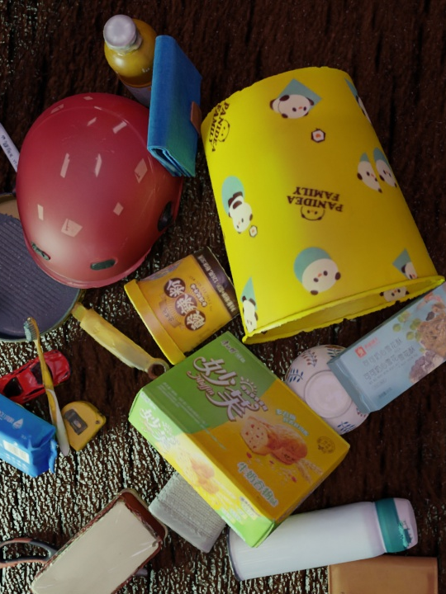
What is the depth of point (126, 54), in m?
0.870
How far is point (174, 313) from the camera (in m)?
0.877
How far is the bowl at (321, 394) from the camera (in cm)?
92.4
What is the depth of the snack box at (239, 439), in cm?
88.0
